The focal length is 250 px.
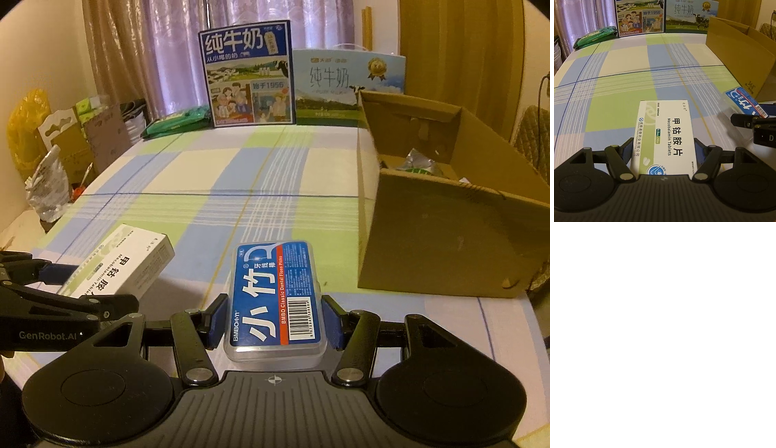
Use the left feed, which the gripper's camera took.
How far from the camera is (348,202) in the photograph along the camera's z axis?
36.2cm

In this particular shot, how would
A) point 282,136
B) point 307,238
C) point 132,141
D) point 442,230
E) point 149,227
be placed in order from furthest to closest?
1. point 132,141
2. point 282,136
3. point 149,227
4. point 307,238
5. point 442,230

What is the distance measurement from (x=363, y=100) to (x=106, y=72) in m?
1.946

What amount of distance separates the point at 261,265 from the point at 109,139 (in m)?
1.403

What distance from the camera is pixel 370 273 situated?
23.1 cm

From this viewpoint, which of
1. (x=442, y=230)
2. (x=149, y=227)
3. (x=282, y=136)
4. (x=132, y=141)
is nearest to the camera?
(x=442, y=230)

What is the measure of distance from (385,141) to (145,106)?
1.587 m

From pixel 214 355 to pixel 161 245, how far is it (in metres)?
0.104

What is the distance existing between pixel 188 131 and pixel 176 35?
1.131 m

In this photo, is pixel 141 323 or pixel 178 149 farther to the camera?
pixel 178 149

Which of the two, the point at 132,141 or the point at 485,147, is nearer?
the point at 485,147

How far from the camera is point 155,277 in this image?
0.202 meters

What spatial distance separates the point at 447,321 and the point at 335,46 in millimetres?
1486

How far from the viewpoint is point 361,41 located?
34.15 inches

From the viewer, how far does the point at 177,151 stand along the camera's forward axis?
0.560m

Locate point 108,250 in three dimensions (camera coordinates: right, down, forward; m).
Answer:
(-0.151, 0.011, 0.200)

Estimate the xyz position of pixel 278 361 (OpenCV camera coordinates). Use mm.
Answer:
(2, 60, 116)

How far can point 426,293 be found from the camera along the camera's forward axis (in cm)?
23.0

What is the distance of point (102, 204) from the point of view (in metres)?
0.427

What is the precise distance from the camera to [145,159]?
54.7 centimetres

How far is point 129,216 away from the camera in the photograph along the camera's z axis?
0.384 m

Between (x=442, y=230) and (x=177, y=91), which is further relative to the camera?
(x=177, y=91)

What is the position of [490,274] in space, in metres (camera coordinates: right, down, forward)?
(0.216, 0.036, 0.189)
